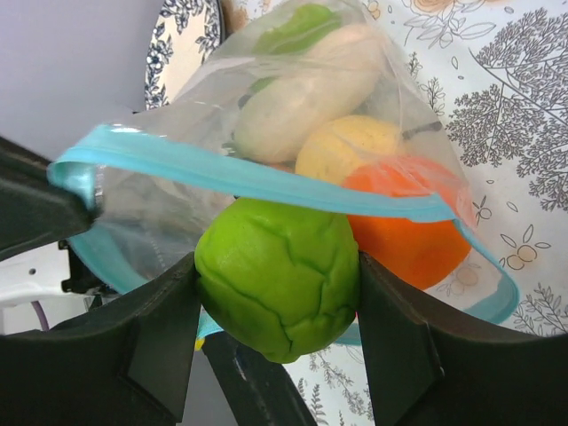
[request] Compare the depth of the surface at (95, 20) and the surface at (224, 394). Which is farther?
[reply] The surface at (95, 20)
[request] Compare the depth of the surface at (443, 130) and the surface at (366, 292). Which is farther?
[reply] The surface at (443, 130)
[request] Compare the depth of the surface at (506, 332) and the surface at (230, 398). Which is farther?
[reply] The surface at (230, 398)
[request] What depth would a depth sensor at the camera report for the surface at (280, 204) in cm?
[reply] 12.1 centimetres
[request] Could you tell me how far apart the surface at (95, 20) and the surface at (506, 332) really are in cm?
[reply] 61.0 centimetres
